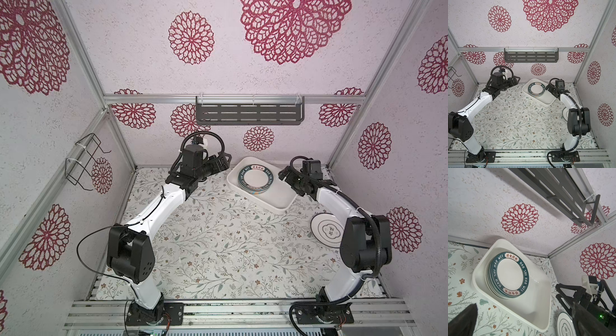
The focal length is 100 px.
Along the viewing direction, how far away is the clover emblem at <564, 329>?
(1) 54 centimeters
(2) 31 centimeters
1
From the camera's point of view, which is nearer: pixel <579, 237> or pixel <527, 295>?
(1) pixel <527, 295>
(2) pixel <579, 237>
1
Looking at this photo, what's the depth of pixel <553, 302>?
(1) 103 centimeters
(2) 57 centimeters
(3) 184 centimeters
2
